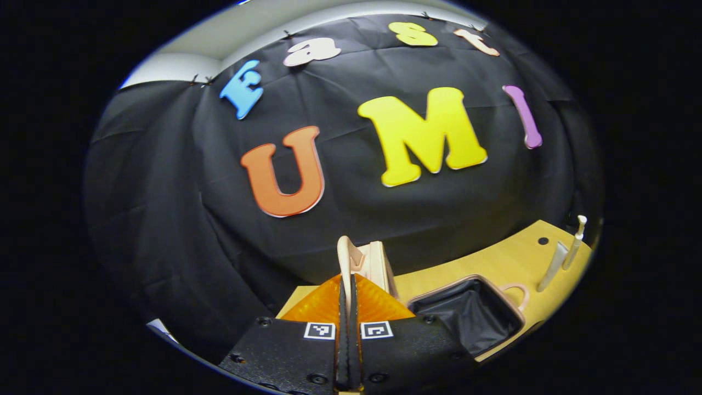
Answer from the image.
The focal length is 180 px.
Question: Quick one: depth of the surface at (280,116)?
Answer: approximately 48 centimetres

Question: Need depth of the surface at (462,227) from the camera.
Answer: approximately 45 centimetres

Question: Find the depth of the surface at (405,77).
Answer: approximately 38 centimetres

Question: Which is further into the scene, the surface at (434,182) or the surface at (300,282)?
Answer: the surface at (300,282)

